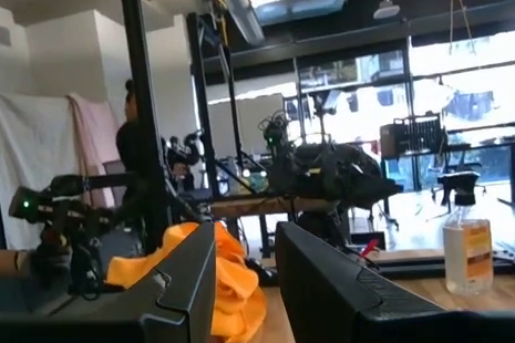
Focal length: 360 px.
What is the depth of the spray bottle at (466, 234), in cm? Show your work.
True size ~ 22.4 cm
Endpoints: (462, 171), (471, 294)
Apparent size = sqrt((471 - 462)**2 + (294 - 171)**2) = 123 px
Depth = focal length * true size / apparent size = 360 * 22.4 / 123 = 65.6 cm
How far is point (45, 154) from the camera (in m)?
3.138
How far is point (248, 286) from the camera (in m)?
0.605
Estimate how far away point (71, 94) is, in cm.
385.4
